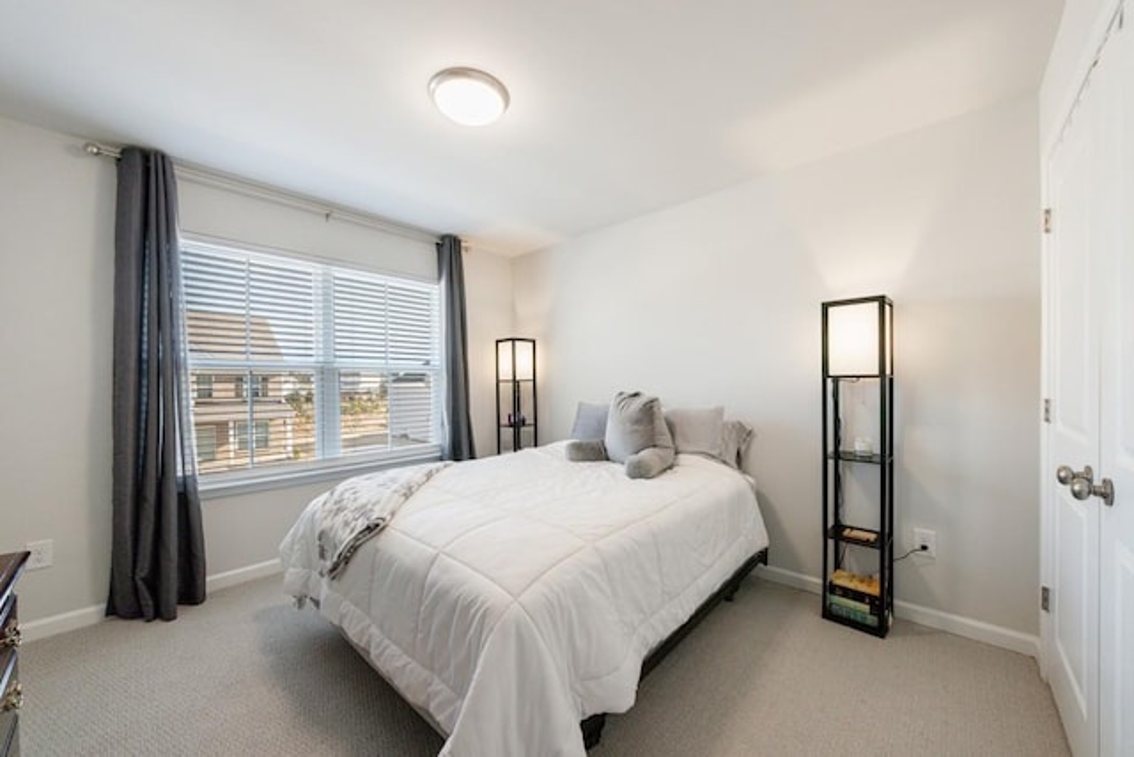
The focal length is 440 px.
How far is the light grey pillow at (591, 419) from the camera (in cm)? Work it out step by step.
Edge pixels: (573, 421), (607, 420)
Real size ≈ 23.0 cm
Size in pixels = √((607 - 573)² + (421 - 420)²) = 34 px
Distance = focal length × real size / size in pixels = 440 × 23.0 / 34 = 297.6 cm
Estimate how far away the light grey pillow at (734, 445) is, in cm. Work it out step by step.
Edge pixels: (737, 420), (737, 469)
Real size ≈ 30.1 cm
Size in pixels = 469 - 420 = 49 px
Distance = focal length × real size / size in pixels = 440 × 30.1 / 49 = 270.3 cm
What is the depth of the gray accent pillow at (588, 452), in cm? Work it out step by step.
Edge pixels: (564, 451), (605, 451)
Real size ≈ 25.0 cm
Size in pixels = 605 - 564 = 41 px
Distance = focal length × real size / size in pixels = 440 × 25.0 / 41 = 268.3 cm
